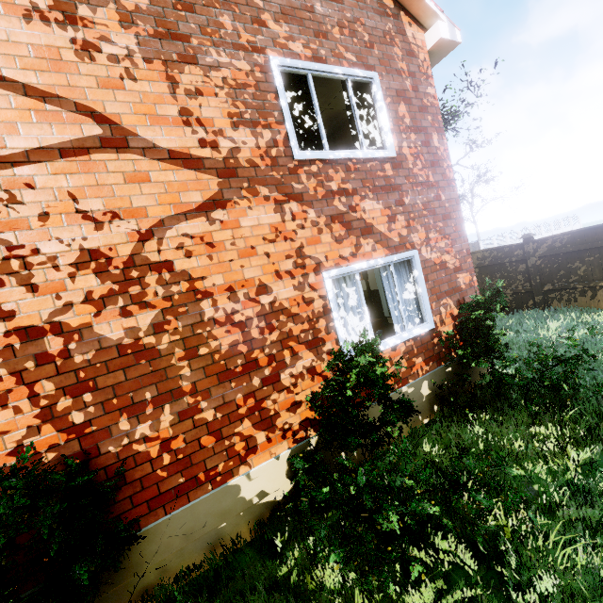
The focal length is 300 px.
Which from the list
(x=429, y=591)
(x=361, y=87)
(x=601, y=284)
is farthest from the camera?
(x=601, y=284)

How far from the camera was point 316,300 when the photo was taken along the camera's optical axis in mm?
4211

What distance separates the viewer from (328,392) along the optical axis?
333 centimetres

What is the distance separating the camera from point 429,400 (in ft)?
16.9

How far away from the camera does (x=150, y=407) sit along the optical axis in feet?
10.4

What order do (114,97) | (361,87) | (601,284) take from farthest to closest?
(601,284)
(361,87)
(114,97)

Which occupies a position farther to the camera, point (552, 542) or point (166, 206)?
point (166, 206)

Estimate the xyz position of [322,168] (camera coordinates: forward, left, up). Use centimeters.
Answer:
(440, -31, 195)

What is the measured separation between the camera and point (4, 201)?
2.73m

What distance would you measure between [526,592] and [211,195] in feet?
15.3

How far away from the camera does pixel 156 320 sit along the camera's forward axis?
128 inches

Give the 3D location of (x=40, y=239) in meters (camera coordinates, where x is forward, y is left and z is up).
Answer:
(2.84, 2.45, 0.58)

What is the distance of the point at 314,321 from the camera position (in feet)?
13.7

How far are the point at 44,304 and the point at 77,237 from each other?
2.31ft

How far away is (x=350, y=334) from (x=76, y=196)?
3741mm

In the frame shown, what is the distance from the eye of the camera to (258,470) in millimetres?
3678

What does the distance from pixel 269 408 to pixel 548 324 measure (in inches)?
326

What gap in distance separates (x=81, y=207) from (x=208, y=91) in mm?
2054

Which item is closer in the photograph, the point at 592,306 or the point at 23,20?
the point at 23,20

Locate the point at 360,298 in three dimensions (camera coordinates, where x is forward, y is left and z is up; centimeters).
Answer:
(464, -91, 5)

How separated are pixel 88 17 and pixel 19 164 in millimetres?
1758

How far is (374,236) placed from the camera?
4.79 meters

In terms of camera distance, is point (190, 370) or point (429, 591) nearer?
point (429, 591)
